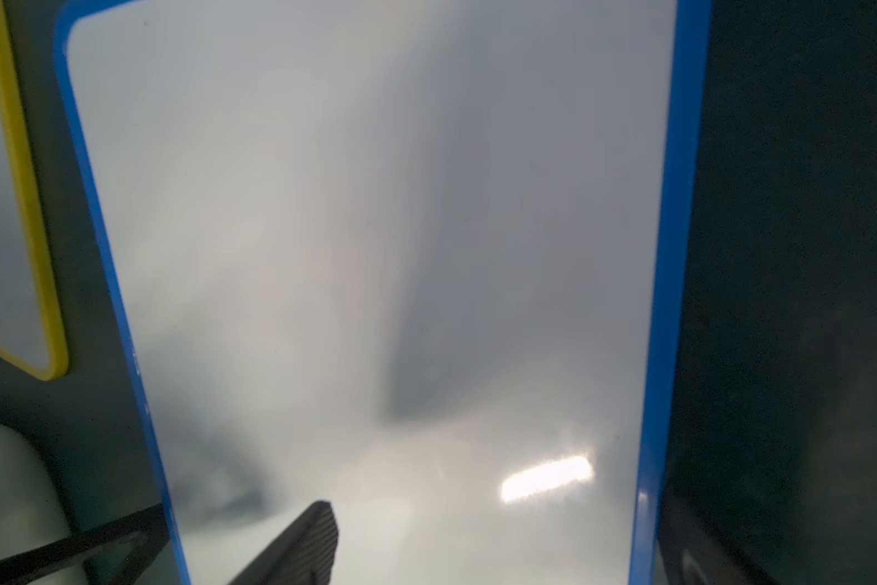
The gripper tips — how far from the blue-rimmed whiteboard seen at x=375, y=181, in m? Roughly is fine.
about 0.09 meters
